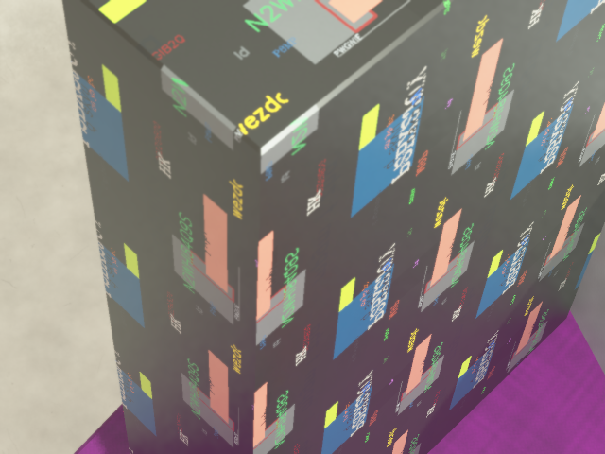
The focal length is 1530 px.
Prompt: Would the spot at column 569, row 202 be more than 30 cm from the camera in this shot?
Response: Yes.

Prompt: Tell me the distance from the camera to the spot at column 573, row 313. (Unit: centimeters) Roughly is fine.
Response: The camera is separated from the spot at column 573, row 313 by 59 cm.

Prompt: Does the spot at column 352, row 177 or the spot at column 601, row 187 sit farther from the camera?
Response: In terms of distance to the camera, between the spot at column 352, row 177 and the spot at column 601, row 187 the larger belongs to the spot at column 601, row 187.

